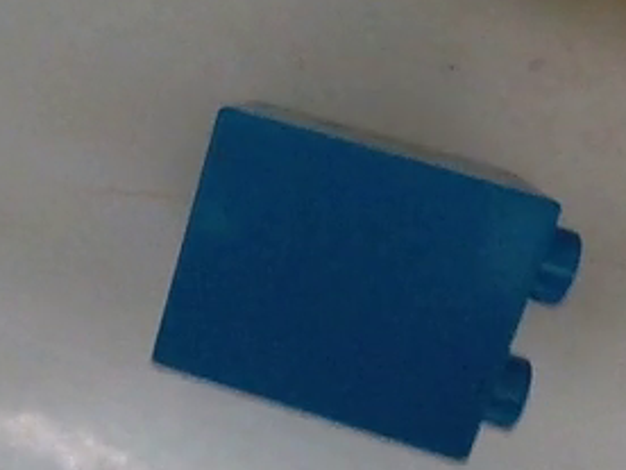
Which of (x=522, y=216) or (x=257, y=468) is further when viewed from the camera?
(x=257, y=468)

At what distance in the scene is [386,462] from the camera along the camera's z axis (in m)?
0.14

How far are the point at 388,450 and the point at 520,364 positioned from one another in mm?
37

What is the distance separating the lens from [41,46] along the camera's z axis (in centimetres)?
13.0

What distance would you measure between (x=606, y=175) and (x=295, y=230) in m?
0.05

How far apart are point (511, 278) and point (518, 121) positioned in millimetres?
35

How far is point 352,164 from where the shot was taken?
0.328 feet

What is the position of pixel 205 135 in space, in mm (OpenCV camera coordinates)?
(-16, -15, 131)

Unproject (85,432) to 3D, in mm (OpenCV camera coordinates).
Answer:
(-37, 32, 140)

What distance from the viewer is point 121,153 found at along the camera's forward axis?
0.434 ft

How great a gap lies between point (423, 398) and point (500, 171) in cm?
3.9

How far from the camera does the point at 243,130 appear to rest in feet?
0.33

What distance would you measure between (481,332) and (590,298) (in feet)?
0.12

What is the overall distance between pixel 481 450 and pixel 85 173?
2.87 inches

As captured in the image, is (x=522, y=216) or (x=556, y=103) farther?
(x=556, y=103)

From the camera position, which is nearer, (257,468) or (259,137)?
(259,137)

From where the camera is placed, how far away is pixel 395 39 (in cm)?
12.8

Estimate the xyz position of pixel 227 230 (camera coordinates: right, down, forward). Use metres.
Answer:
(-0.010, 0.000, 0.102)

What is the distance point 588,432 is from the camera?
0.447 feet

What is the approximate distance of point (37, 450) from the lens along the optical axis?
0.14 metres

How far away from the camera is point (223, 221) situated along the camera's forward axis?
0.10 metres
